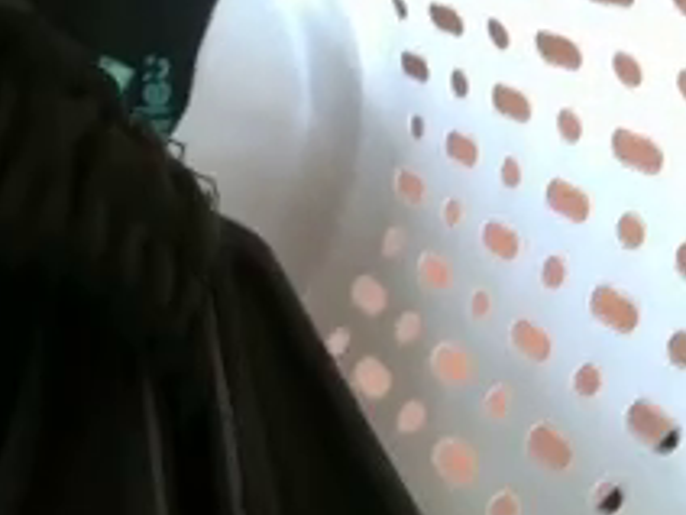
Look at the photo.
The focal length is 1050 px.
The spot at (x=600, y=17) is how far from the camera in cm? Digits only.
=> 42.6
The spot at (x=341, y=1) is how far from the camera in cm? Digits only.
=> 52.6
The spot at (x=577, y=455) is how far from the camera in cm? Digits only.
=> 46.2
